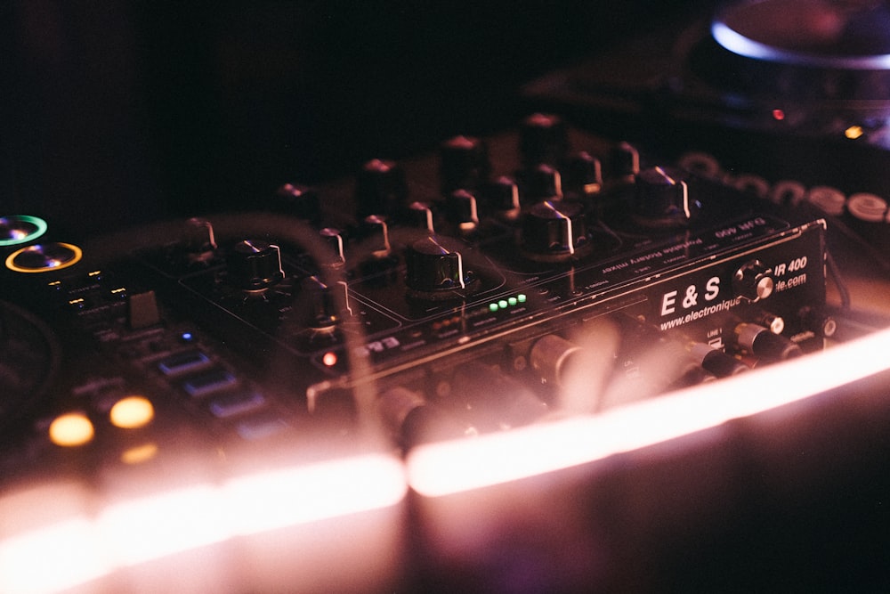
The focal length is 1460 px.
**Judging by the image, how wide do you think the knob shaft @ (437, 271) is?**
28 mm

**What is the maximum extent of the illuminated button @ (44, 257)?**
29 mm

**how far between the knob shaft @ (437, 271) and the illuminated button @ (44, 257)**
150 mm

